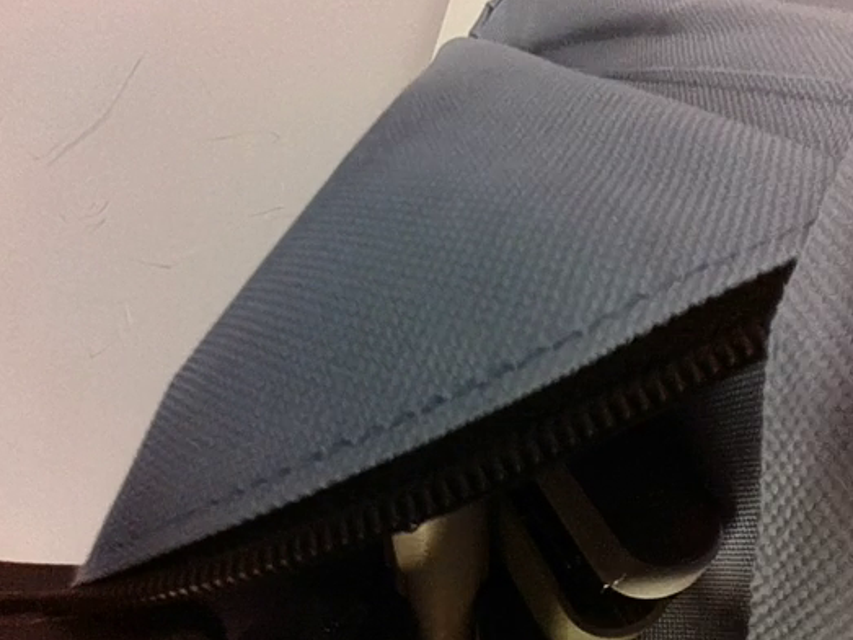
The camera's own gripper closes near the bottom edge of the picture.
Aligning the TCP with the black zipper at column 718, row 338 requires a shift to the right.
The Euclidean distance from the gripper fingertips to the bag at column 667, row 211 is 7.6 cm.
